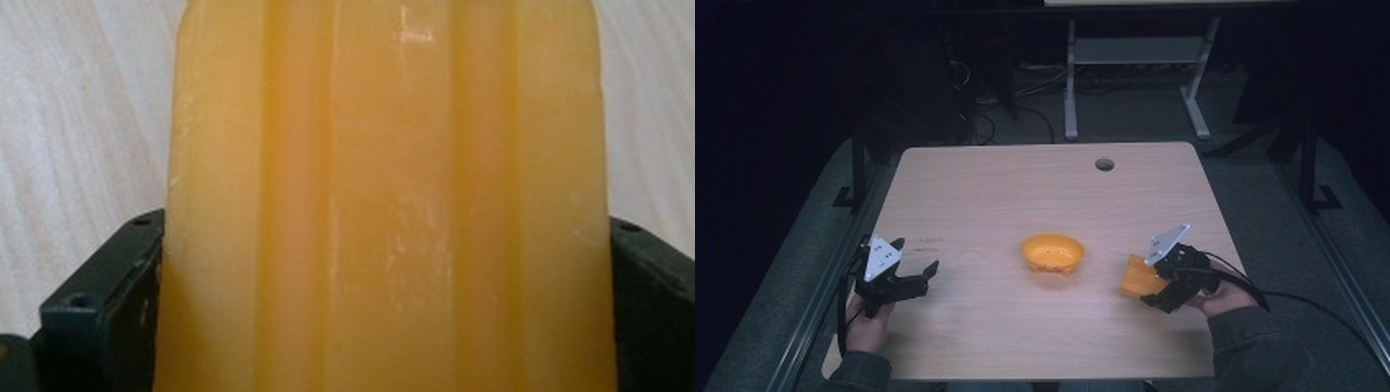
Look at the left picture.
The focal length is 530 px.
What's the distance to the cup near <388, 245> from the camera position (centimetres)? Number only.
7.7
Tell me the distance from the viewpoint to the point at <465, 342>. [centimetres] Number only.
7.7
Distance of the point at <146, 62> from the lens (centimetres)? Number only.
16.3
Depth reading at the point at <95, 160> (centimetres)? Number only.
15.6
what is distance of the point at <563, 189> to the camera
[centimetres] Number only.
8.1
What is the direct line distance between the point at <465, 342> and the cup near <388, 245> (centimetres)? Number only.
1.8
